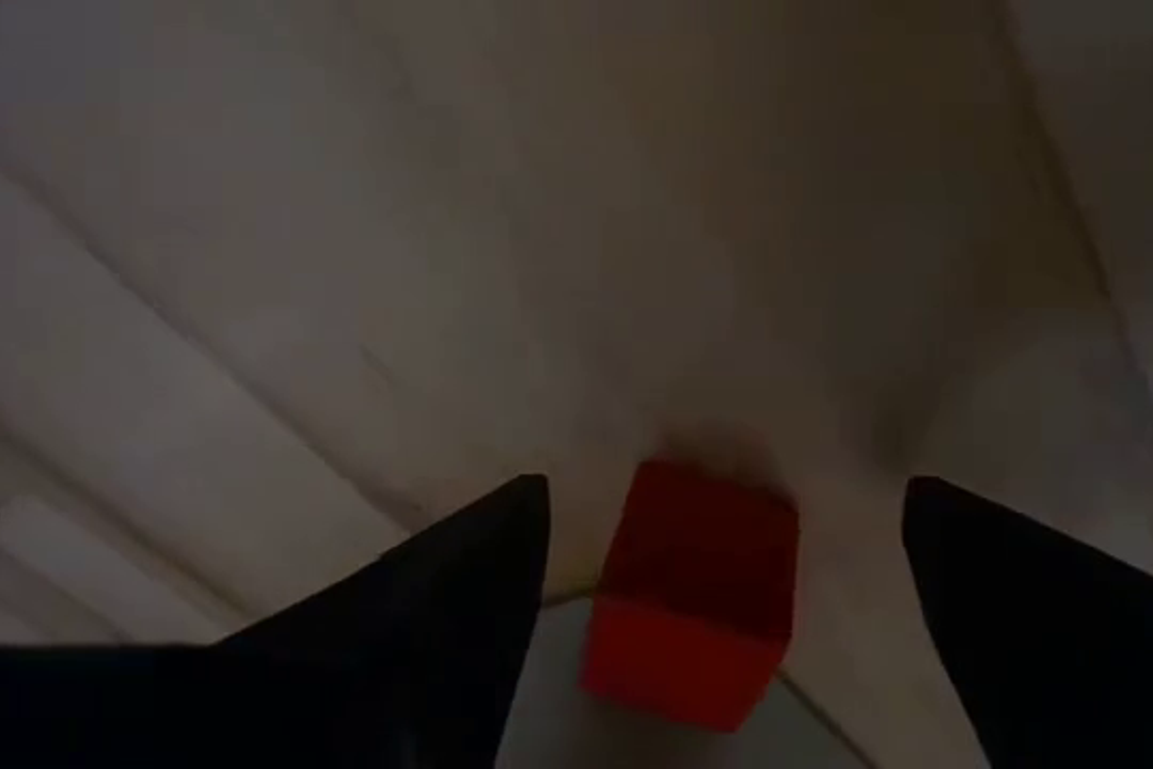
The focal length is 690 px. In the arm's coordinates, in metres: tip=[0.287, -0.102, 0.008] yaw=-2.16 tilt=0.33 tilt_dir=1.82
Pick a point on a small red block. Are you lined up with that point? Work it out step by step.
Small red block: pixel (695, 588)
Spot straight below the gripper: (746, 456)
Offset right in the image ≈ -0.004 m
Offset up in the image ≈ -0.006 m
Image right, in the arm's axes = (cos(yaw), sin(yaw)) = (cos(-2.16), sin(-2.16)) = (-0.556, -0.831)
Image up, in the arm's axes = (-sin(yaw), cos(yaw)) = (0.831, -0.556)
Move = offset right · image right + offset up · image up = -0.004 · (-0.556, -0.831) + (-0.006) · (0.831, -0.556) = (-0.003, 0.007) m
Target = tip + move = (0.287, -0.102) + (-0.003, 0.007) = (0.284, -0.095) m
Distance to move = √((-0.003)² + 0.007²) = 0.008 m
Lined up (within 0.02 m)? 0.008 < 0.02, so yes
